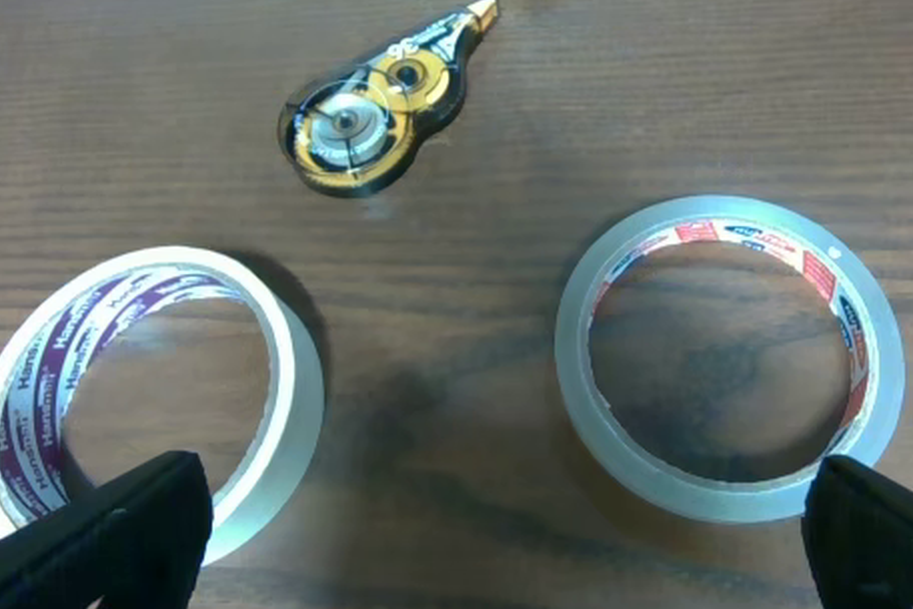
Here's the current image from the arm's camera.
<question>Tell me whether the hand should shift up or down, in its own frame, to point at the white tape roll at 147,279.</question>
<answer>down</answer>
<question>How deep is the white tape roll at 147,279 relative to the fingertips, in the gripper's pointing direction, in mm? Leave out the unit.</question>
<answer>105</answer>
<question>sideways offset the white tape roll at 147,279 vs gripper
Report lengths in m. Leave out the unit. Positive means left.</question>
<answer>+0.109</answer>
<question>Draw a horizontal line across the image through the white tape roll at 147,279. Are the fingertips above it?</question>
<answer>no</answer>
